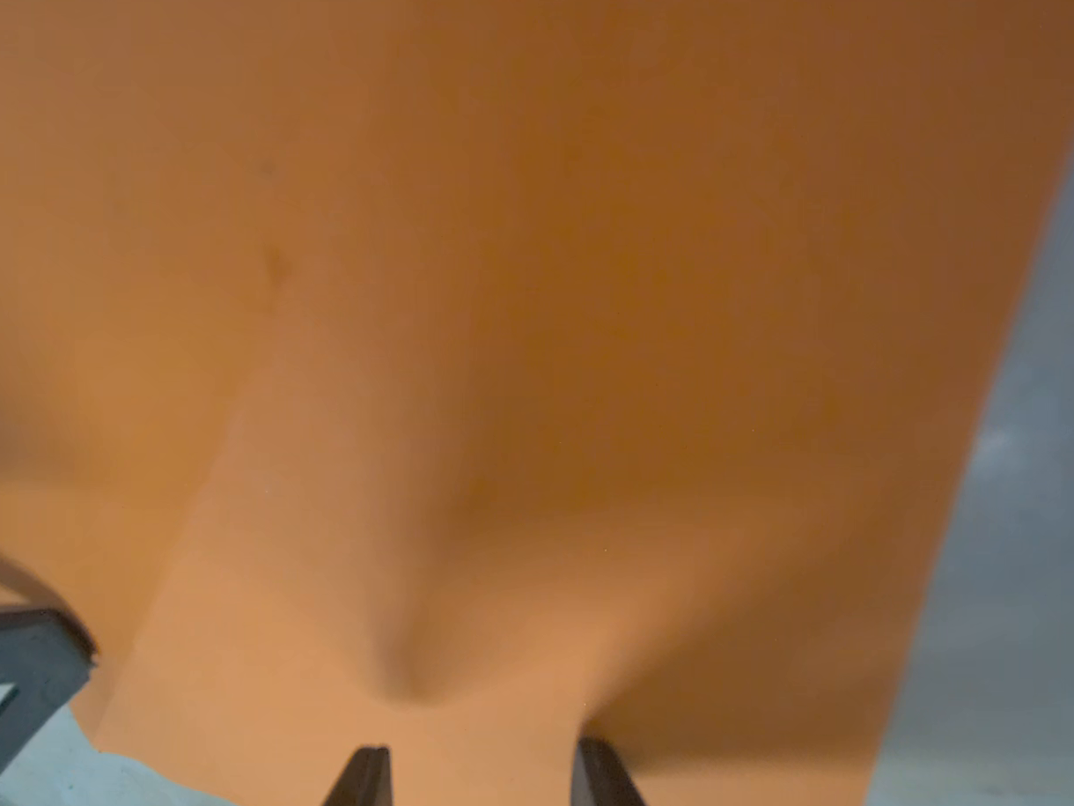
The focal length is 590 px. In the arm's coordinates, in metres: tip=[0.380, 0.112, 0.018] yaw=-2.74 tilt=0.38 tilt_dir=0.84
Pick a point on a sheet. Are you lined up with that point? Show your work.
Sheet: pixel (477, 182)
Where the gripper would land: (501, 722)
Gap right in the image ≈ -0.004 m
Gap up in the image ≈ 0.081 m
Image right, in the arm's axes = (cos(yaw), sin(yaw)) = (cos(-2.74), sin(-2.74)) = (-0.920, -0.391)
Image up, in the arm's axes = (-sin(yaw), cos(yaw)) = (0.391, -0.920)
Move = gap right · image right + gap up · image up = -0.004 · (-0.920, -0.391) + 0.081 · (0.391, -0.920) = (0.035, -0.073) m
Target = tip + move = (0.380, 0.112) + (0.035, -0.073) = (0.415, 0.039) m
Distance to move = √(0.035² + (-0.073)²) = 0.081 m
Lined up (within 0.02 m)? 0.081 ≥ 0.02, so no
